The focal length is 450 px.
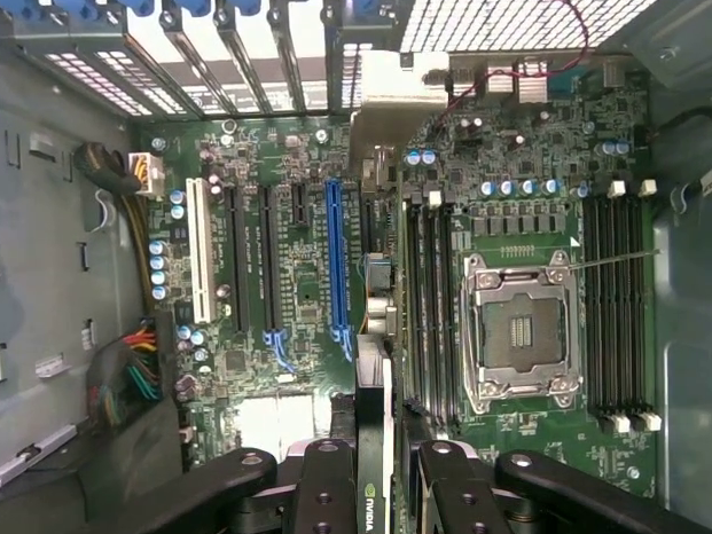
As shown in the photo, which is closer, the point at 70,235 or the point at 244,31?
the point at 244,31

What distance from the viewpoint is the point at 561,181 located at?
0.946ft

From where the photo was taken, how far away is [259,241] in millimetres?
281

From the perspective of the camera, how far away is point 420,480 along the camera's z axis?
0.343 ft

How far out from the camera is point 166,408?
0.813 feet

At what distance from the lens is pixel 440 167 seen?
0.935ft

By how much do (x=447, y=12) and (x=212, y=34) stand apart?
105mm

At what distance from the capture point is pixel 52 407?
189mm

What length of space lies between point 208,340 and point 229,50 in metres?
0.17

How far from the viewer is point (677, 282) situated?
278mm

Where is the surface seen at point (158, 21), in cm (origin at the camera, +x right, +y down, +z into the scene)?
(-7.5, -9.3, 17.0)

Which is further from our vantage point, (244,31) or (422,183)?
(422,183)

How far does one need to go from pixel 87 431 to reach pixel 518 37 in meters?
0.29

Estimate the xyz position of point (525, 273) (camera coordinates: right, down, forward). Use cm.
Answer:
(10.7, 0.4, 28.4)

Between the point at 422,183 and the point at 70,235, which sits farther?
the point at 422,183

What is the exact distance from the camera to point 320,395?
0.28m

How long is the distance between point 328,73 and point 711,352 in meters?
0.26
